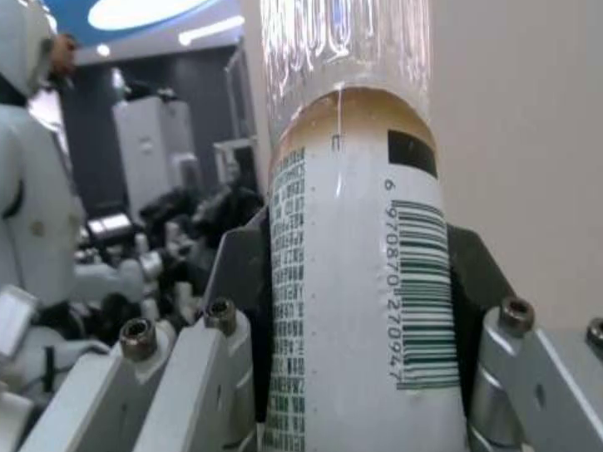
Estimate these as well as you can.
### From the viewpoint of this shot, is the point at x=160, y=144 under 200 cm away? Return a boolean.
false

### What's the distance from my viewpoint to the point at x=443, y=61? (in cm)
52.8

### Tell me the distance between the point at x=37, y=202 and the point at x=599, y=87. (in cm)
103.3

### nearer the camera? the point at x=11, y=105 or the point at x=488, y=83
point at x=488, y=83

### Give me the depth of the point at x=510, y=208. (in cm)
47.2

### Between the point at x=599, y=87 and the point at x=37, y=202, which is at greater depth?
point at x=37, y=202

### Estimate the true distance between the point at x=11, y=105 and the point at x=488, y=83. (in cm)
101.2

